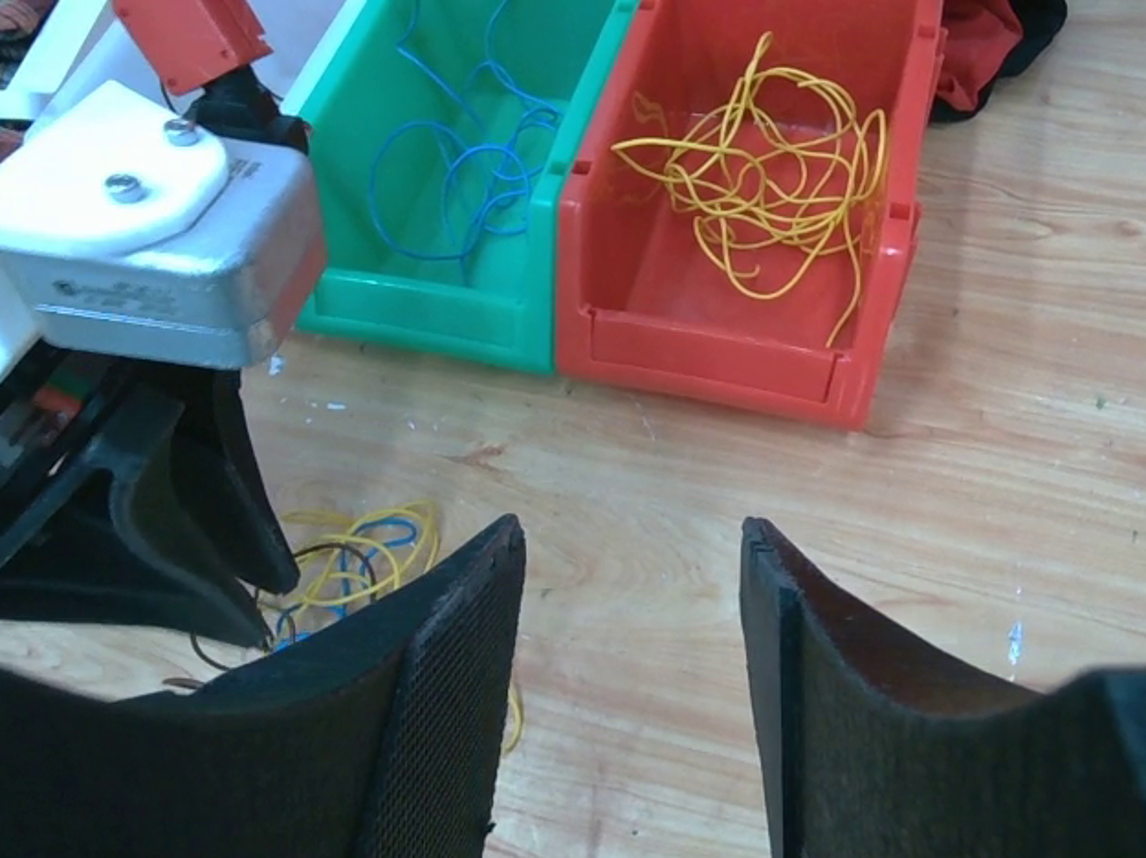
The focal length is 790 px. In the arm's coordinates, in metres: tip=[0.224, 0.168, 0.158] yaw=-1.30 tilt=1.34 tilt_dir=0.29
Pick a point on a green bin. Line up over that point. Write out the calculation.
Green bin: at (464, 307)
Going straight down, the gripper lands at: (700, 680)
Error right in the picture: about -0.086 m
Error up in the picture: about 0.136 m
Picture right, in the arm's axes = (cos(yaw), sin(yaw)) = (cos(-1.30), sin(-1.30)) = (0.267, -0.964)
Picture up, in the arm's axes = (-sin(yaw), cos(yaw)) = (0.964, 0.267)
Move = error right * picture right + error up * picture up = -0.086 * (0.267, -0.964) + 0.136 * (0.964, 0.267) = (0.108, 0.119) m
Target = tip + move = (0.224, 0.168) + (0.108, 0.119) = (0.332, 0.287) m
Distance to move = sqrt(0.108^2 + 0.119^2) = 0.161 m
Lined up already (within 0.02 m)? 0.161 >= 0.02, so no
